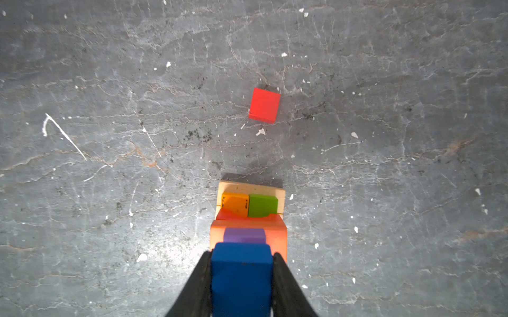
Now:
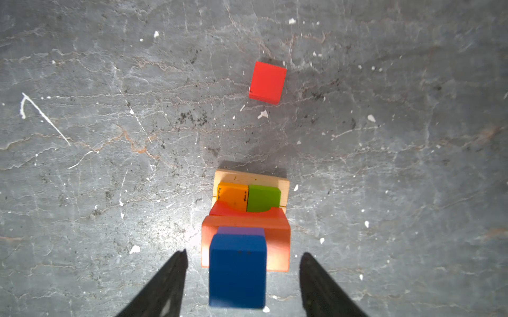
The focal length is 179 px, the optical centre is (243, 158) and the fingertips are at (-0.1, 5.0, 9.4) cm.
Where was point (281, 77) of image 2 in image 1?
[276, 100]
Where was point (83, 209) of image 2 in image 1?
[95, 219]
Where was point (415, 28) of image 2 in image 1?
[386, 61]
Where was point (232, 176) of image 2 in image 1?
[234, 187]
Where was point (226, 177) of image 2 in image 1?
[229, 187]
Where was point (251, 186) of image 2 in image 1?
[251, 195]
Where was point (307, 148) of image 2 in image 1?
[300, 161]
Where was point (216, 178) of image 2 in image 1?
[220, 188]
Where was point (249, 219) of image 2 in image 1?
[251, 223]
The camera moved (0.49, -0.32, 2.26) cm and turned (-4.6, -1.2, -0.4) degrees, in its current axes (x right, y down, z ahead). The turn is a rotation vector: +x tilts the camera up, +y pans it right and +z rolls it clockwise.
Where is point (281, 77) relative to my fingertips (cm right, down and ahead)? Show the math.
Match in image 1: (276, 100)
Lens distortion: small
Corrected for the turn = (276, 100) rotated by (4.6, 1.2, 0.4) degrees = (281, 84)
Parallax in y = 84 - 77 = 7 px, too small to triangulate
Estimated depth: about 16.7 cm
Right of the camera: about 3.6 cm
Down from the camera: about -7.2 cm
Offset = (right, down, depth) - fingertips = (3.6, -7.2, 16.7) - (-0.1, 5.0, 9.4) = (3.7, -12.2, 7.3) cm
Would the fingertips close on that exact spot? no
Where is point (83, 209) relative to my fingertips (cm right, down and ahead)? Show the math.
Match in image 1: (95, 219)
Lens distortion: small
Corrected for the turn = (95, 219) rotated by (4.6, 1.2, 0.4) degrees = (104, 202)
Parallax in x = 104 - 83 = 21 px
Pixels from centre = 104 - 243 = -139 px
Depth = (focal length * move right - pixels from centre * move ahead) / parallax = (179 * 0.49 - (-139) * 2.26) / 21 = (87.71 - (-314.14)) / 21 = 401.85 / 21 = 19.1 cm
Right of the camera: about -17.0 cm
Down from the camera: about 5.1 cm
Offset = (right, down, depth) - fingertips = (-17.0, 5.1, 19.1) - (-0.1, 5.0, 9.4) = (-16.9, 0.1, 9.7) cm
Would the fingertips close on that exact spot? no
